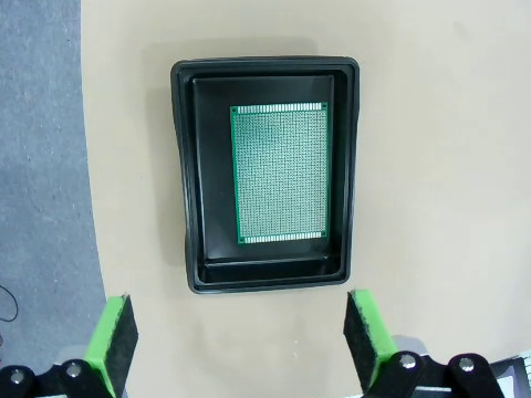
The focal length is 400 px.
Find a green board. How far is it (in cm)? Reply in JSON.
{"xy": [280, 139], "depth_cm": 32.1}
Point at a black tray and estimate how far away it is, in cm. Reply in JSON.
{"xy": [209, 88], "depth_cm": 30.6}
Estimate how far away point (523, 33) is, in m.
0.309
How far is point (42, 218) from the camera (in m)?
1.234
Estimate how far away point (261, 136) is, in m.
0.320
